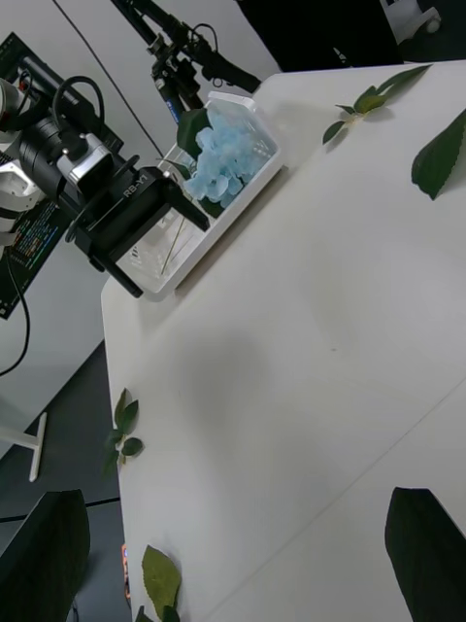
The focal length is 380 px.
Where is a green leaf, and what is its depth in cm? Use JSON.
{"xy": [162, 581], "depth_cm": 39.6}
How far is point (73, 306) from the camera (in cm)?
264.1
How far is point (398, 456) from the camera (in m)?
0.297
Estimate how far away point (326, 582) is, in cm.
29.0
